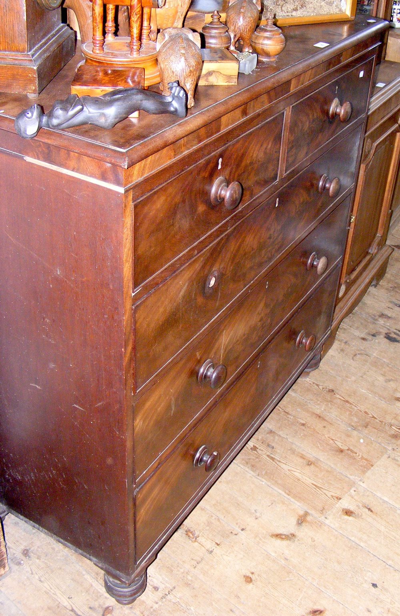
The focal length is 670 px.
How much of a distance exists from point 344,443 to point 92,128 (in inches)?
56.5

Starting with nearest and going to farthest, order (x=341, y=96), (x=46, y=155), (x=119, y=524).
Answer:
1. (x=46, y=155)
2. (x=119, y=524)
3. (x=341, y=96)

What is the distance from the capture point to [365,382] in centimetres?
235

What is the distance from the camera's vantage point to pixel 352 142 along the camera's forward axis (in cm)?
191

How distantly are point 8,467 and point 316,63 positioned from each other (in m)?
1.13

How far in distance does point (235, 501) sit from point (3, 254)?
1.05 m

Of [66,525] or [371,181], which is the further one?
[371,181]

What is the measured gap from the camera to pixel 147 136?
1.00 meters

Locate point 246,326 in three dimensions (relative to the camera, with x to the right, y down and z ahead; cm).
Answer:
(11, 4, 160)

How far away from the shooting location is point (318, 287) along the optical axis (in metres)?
2.03

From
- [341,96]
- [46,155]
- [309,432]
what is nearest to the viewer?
[46,155]

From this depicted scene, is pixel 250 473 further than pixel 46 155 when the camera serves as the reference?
Yes

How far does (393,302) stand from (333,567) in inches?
53.3

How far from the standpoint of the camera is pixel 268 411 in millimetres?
1958

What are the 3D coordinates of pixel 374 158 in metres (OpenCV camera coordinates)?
(0.60, -0.52, 2.30)

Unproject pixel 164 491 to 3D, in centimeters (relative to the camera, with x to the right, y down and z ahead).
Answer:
(-8, 40, 146)

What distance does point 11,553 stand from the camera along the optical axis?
1.70 meters

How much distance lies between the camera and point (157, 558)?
5.66ft

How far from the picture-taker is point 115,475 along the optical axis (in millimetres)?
1297

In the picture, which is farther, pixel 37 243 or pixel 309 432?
pixel 309 432

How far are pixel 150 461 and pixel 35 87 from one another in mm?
739

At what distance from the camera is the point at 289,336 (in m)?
1.92

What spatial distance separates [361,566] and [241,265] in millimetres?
875
